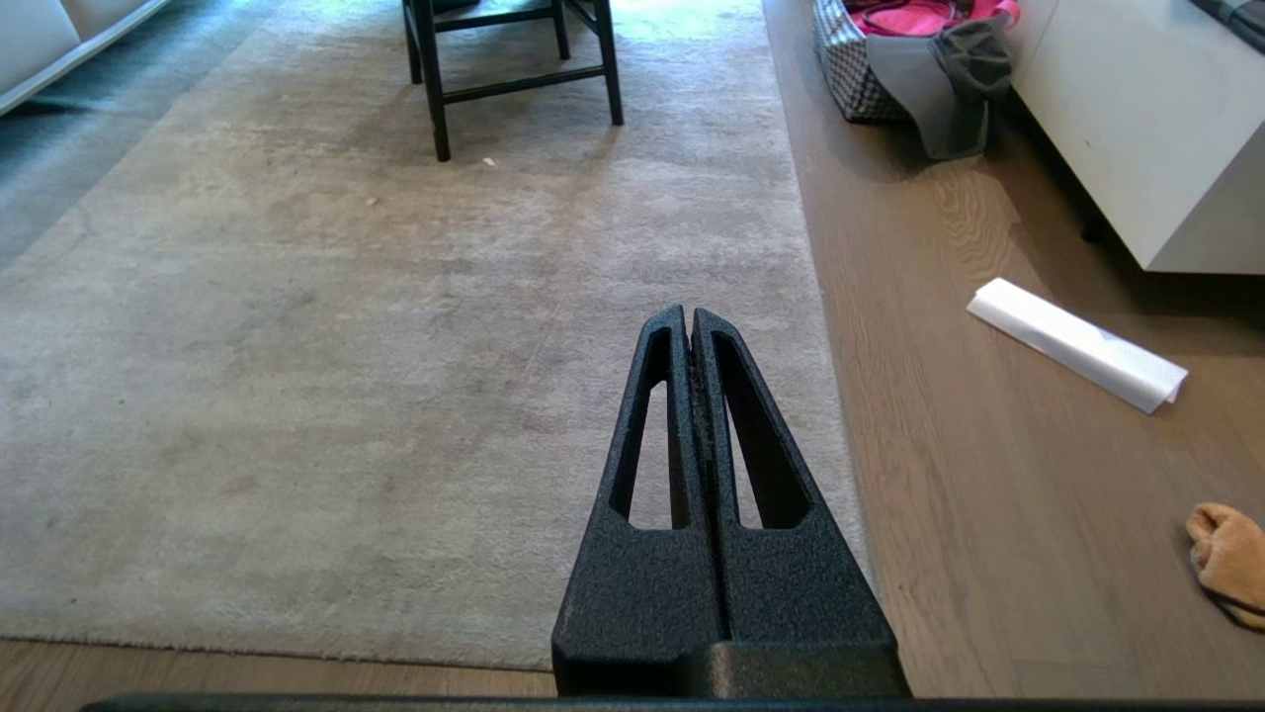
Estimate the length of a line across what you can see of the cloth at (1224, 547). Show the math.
True span ≈ 12.3 cm
Endpoints: (1224, 504), (1224, 609)
Apparent span = 609 − 504 = 105 px
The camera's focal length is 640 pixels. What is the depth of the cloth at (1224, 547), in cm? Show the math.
Distance = focal length × true span ÷ apparent span = 640 × 12.3 ÷ 105 = 75.0 cm
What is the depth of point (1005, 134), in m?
1.448
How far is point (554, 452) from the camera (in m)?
0.884
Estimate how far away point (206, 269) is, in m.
1.122
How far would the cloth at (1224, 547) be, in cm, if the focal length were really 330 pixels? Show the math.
Distance = focal length × true span ÷ apparent span = 330 × 12.3 ÷ 105 = 38.7 cm
